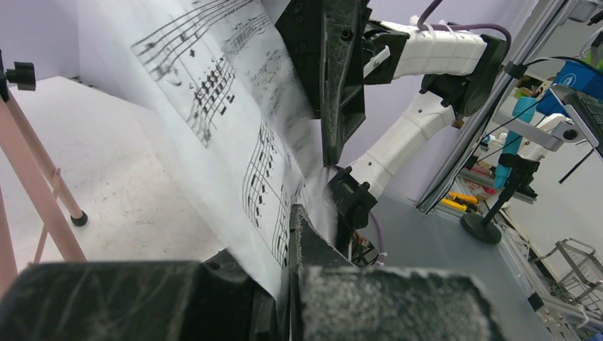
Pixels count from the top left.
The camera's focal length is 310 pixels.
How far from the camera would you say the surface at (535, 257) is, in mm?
The camera is 2339 mm from the surface at (535, 257).
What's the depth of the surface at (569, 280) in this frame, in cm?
About 194.1 cm from the camera.
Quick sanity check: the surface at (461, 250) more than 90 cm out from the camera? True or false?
False
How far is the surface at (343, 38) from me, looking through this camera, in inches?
Approximately 7.4 in.
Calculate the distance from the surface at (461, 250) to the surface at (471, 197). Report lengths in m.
That's roughly 0.377 m.
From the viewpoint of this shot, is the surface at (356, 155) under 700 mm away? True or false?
False
